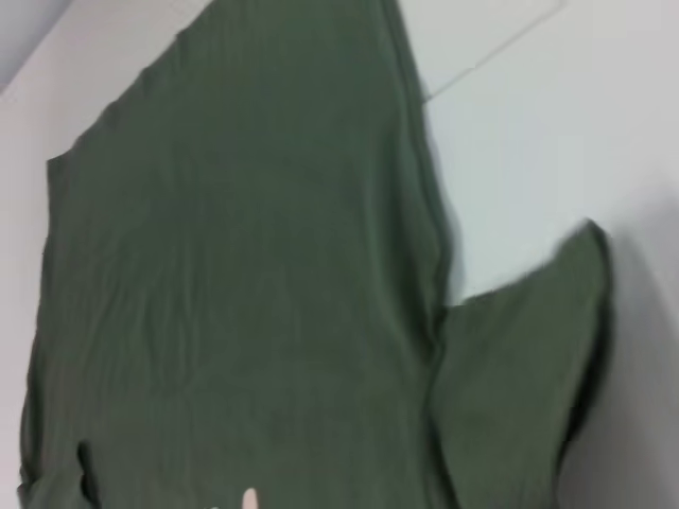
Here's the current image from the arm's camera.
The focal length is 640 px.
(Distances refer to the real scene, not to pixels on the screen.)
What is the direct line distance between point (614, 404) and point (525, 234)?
3.5 in
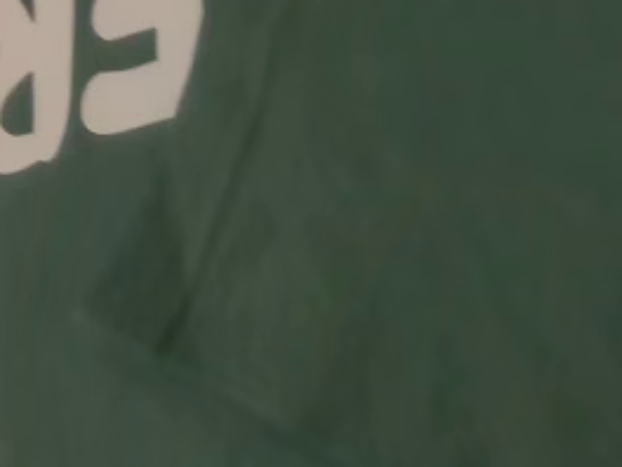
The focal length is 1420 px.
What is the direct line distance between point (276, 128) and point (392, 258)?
1.5 in
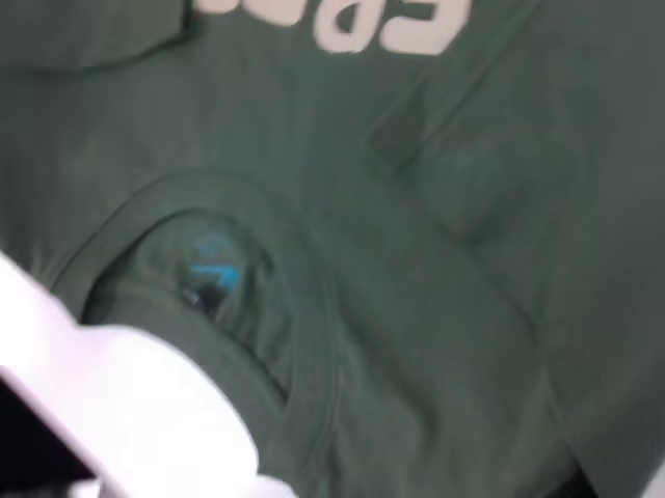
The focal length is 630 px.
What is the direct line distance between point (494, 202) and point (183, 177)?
6.3 in
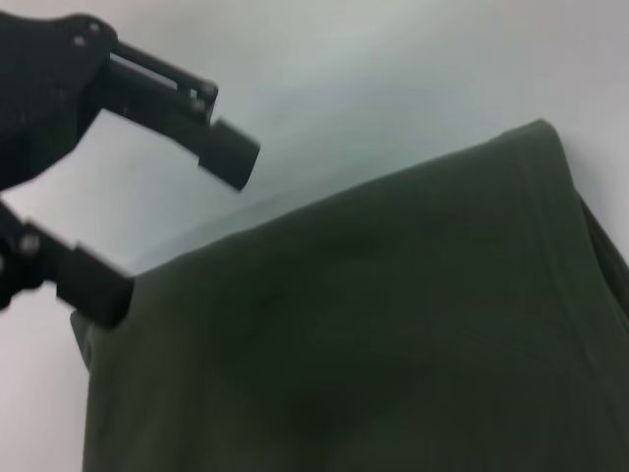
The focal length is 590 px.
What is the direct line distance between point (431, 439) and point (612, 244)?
4.1 in
